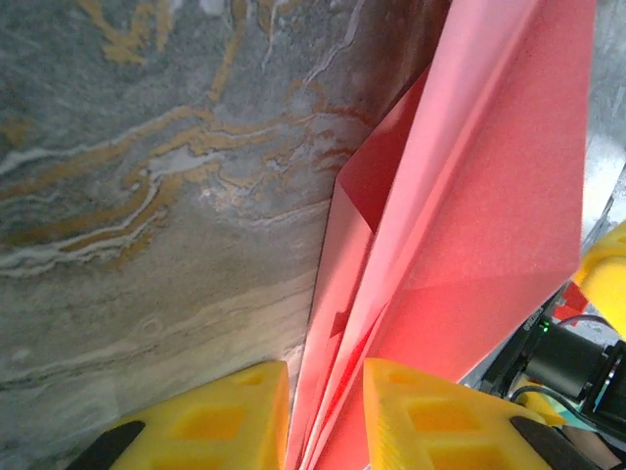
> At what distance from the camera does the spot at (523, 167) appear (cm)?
8.8 centimetres
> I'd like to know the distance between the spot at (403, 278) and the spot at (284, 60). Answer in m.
0.059 metres
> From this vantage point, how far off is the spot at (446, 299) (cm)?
9.1 centimetres
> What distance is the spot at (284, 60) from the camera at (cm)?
6.0 centimetres
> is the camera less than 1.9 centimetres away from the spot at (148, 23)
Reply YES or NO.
NO
